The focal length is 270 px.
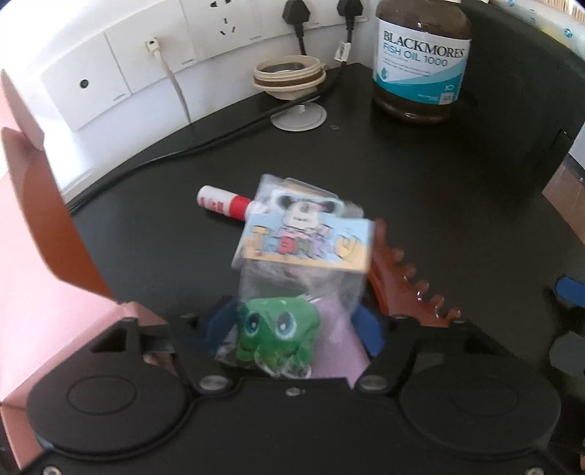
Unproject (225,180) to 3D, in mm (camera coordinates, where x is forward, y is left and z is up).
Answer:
(236, 61, 52)

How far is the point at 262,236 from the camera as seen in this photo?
16.5 centimetres

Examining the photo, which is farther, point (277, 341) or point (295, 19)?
point (295, 19)

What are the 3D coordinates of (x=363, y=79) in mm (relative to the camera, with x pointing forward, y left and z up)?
(313, -94, 214)

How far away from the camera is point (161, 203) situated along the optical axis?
0.232 metres

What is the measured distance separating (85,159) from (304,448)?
14.32 inches

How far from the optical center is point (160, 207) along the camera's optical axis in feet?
0.754

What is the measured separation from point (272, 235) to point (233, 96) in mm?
242

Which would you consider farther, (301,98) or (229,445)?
(301,98)

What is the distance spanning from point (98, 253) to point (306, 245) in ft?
0.661

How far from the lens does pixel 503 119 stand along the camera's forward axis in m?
0.230

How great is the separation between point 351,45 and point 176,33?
0.811 ft

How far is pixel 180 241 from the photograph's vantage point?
20.7 centimetres

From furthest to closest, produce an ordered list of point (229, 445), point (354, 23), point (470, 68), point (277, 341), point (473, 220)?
point (354, 23), point (470, 68), point (473, 220), point (277, 341), point (229, 445)

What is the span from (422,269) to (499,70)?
25.7cm

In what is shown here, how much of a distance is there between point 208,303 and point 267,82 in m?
0.242

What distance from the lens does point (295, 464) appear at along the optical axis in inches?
1.47

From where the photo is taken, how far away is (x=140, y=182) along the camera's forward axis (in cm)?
25.3

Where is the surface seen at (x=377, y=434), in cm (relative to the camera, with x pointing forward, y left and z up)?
(4.4, -1.7, -4.0)

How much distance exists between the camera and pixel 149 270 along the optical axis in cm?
19.6

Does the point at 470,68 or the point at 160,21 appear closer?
the point at 160,21

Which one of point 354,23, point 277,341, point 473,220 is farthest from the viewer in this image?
point 354,23

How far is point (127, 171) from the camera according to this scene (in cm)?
26.1
